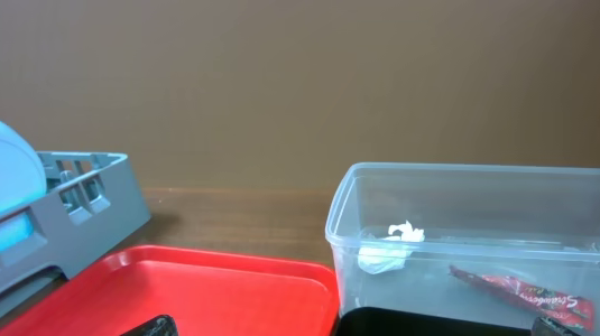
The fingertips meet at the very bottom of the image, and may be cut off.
The distance separating the red wrapper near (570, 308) from the fingertips is 28.1 cm.
The left/right gap between the gripper fingers and the red tray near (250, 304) measures 10.7 cm left.
The camera depth at the red tray is 37.5 cm.
